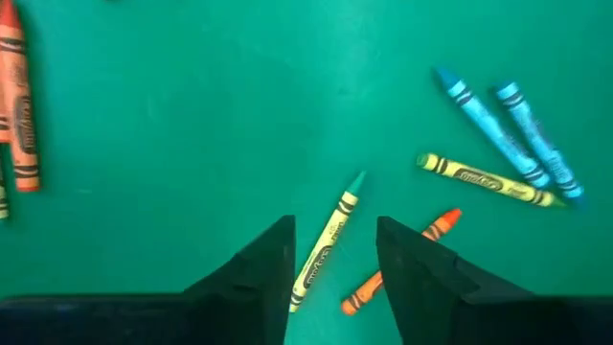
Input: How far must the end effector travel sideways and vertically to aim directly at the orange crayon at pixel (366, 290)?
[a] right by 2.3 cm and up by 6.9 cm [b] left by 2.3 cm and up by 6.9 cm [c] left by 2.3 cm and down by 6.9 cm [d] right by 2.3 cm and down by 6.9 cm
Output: [d] right by 2.3 cm and down by 6.9 cm
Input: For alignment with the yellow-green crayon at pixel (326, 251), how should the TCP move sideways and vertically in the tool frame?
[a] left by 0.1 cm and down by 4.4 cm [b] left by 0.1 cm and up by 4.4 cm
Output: [a] left by 0.1 cm and down by 4.4 cm
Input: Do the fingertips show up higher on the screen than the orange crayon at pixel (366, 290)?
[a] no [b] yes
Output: [b] yes
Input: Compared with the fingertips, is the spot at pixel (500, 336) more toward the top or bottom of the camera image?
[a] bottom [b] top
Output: [a] bottom
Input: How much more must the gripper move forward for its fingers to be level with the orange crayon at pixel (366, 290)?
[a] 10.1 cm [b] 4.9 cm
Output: [b] 4.9 cm
